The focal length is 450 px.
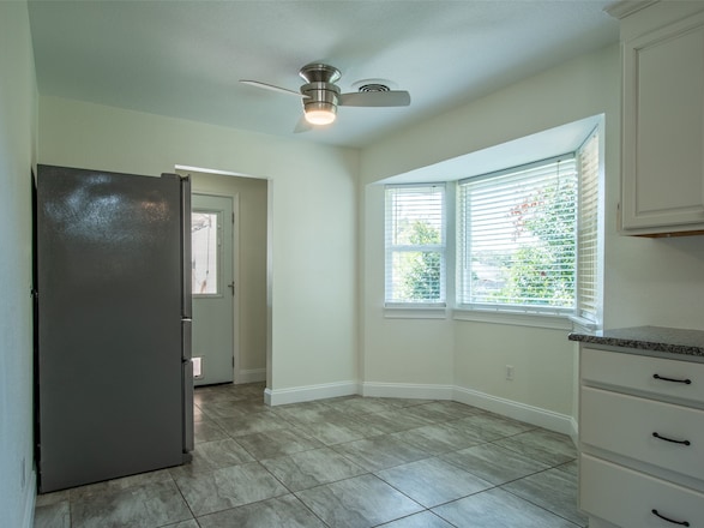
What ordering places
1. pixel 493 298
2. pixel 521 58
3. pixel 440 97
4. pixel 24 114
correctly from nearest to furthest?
1. pixel 24 114
2. pixel 521 58
3. pixel 440 97
4. pixel 493 298

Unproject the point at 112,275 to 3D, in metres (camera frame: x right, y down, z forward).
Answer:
(-1.41, 0.07, 2.66)

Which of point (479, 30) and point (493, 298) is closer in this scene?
point (479, 30)

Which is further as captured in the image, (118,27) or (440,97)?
(440,97)

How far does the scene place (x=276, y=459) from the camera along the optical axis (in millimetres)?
2932

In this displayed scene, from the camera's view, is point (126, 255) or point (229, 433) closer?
point (126, 255)

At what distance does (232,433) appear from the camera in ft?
11.2

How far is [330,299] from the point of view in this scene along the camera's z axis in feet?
14.5

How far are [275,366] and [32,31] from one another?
294 cm

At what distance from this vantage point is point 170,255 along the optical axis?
9.32ft

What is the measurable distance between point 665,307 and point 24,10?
3287mm

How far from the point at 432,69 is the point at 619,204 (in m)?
1.35

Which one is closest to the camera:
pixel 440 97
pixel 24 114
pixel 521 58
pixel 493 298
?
pixel 24 114

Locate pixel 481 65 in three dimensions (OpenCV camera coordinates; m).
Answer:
(0.78, -1.20, 2.75)

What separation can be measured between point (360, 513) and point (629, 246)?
6.39 feet

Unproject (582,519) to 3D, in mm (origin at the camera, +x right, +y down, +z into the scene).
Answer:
(1095, 1211, 2157)

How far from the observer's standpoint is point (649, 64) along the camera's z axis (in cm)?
202

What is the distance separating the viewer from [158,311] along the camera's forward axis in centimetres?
281

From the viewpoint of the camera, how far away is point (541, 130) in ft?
9.43

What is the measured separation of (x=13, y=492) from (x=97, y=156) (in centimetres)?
247

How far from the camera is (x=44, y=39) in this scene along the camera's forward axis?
96.0 inches

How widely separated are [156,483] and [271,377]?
1.62 meters

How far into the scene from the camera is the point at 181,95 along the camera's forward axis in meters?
3.19
